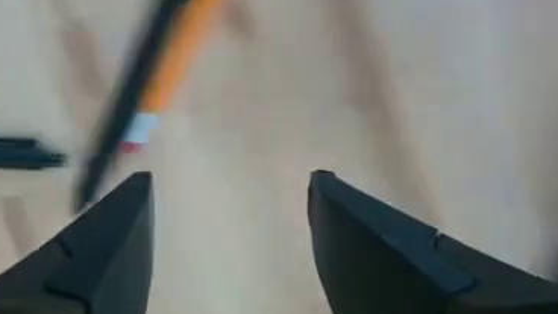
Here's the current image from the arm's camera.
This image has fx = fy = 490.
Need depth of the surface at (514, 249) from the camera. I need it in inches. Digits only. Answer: 8.6
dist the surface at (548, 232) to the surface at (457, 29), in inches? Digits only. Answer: 3.4
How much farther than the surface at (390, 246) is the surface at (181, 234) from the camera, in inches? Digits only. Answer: 5.4
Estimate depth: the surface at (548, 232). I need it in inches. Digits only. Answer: 8.5
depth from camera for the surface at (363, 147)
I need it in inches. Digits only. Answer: 8.2
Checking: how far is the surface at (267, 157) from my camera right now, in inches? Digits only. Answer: 8.2
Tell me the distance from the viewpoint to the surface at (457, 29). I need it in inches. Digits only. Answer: 7.9
